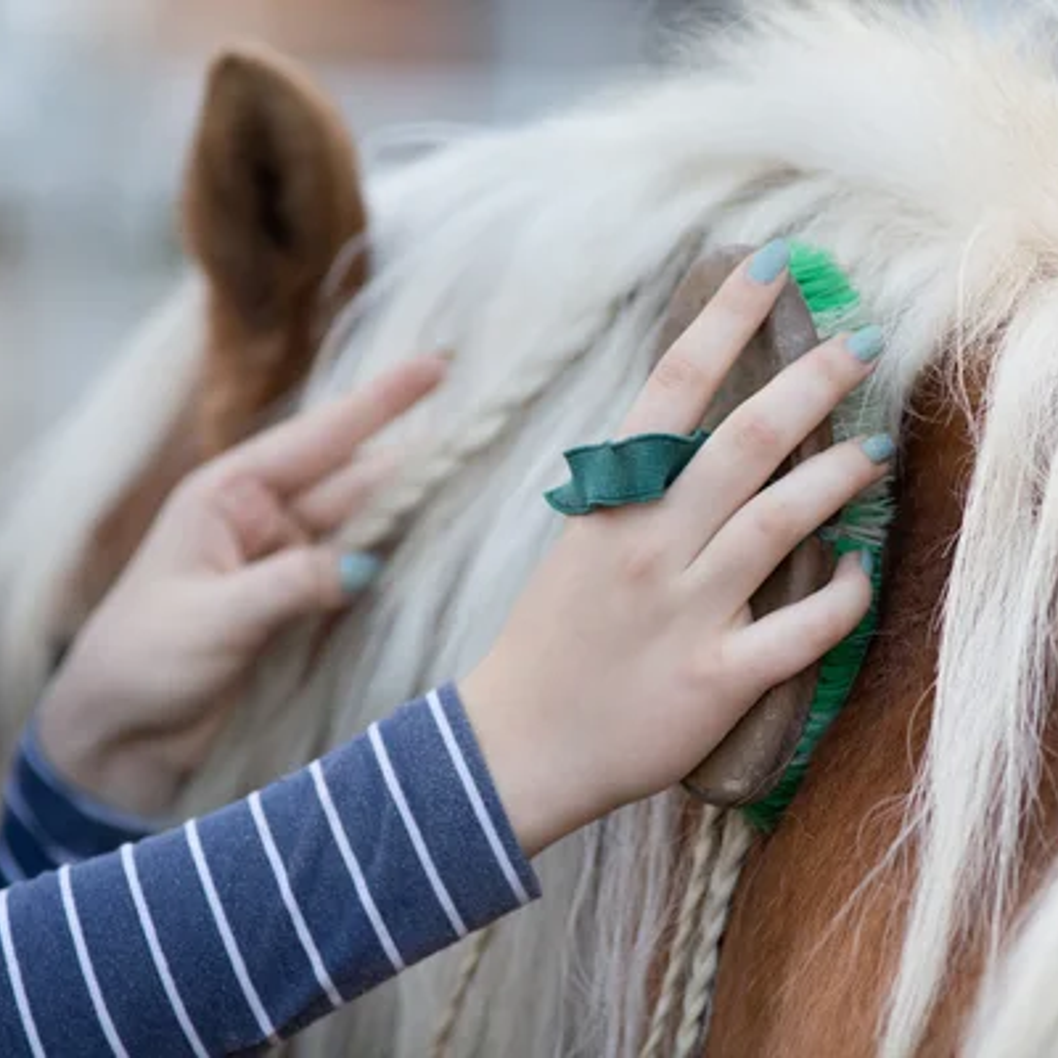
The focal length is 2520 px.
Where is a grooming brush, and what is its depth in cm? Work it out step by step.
Location: (810, 567)
Endpoints: (773, 826), (794, 244)
Apparent size = sqrt((794 - 773)^2 + (826 - 244)^2) = 582 px
Physical size ≈ 19.0 cm
Depth = focal length * physical size / apparent size = 2520 * 19.0 / 582 = 82.3 cm
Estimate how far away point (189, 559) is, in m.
1.051
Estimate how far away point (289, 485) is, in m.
1.040
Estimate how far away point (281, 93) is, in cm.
106.9
